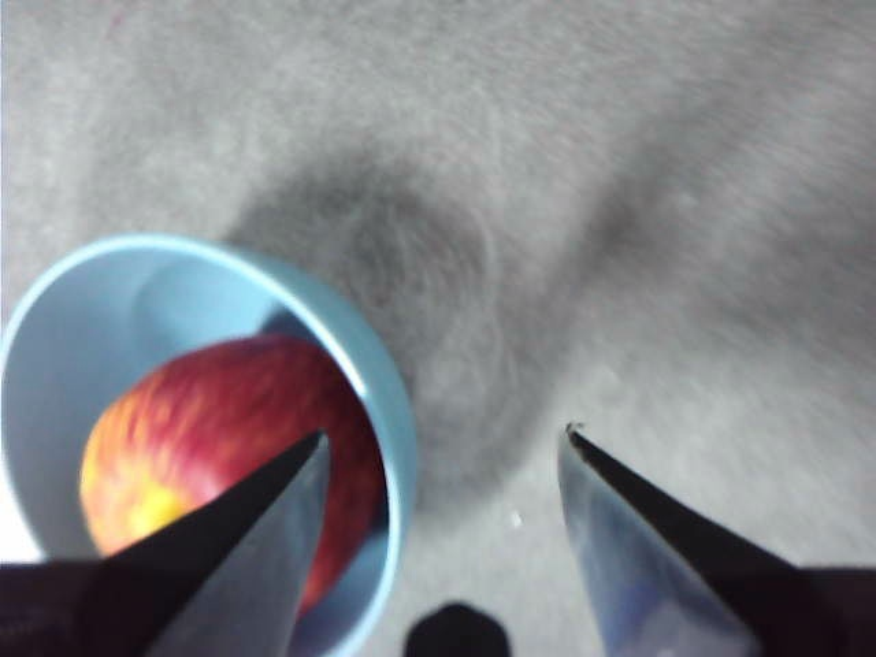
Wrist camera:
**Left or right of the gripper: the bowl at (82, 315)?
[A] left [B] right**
A

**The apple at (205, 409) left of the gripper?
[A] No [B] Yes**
B

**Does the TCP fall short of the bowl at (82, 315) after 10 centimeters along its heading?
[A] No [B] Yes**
A

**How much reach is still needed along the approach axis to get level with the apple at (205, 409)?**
1.2 centimeters

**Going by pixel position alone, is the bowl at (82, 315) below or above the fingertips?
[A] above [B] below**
A

